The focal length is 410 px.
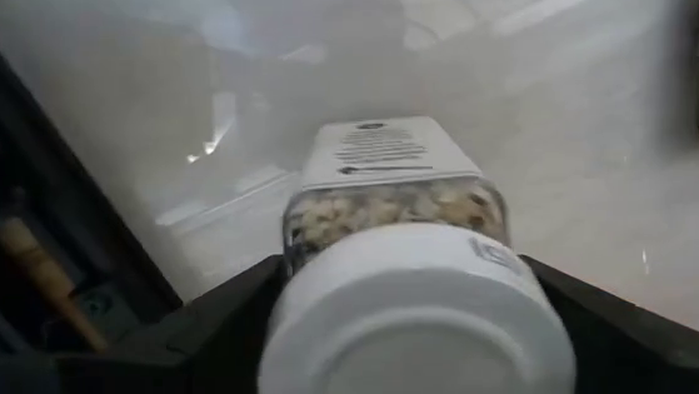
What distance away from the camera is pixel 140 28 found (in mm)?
143

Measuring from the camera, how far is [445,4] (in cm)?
13.9

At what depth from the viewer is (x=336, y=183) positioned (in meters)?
0.083

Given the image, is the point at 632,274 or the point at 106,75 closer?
the point at 106,75

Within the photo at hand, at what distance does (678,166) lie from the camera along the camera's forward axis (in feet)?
0.522

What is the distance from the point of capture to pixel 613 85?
0.148 m

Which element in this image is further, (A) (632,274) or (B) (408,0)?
(A) (632,274)

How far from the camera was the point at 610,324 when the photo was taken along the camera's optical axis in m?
0.066

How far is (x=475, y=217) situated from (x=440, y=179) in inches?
0.41

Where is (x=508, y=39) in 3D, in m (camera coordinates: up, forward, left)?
(0.056, 0.143, -0.057)

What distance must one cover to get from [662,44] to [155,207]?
20.4 centimetres

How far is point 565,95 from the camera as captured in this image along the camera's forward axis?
15.0cm

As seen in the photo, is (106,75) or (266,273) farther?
(106,75)

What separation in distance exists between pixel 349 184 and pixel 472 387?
0.042m

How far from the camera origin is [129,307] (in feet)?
0.525

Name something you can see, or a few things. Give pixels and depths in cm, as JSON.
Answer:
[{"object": "white-lidded jar", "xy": [415, 339], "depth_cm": 5.4}]

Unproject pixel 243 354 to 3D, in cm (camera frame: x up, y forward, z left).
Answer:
(-2.9, 7.4, 2.0)

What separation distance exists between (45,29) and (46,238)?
7.3 cm
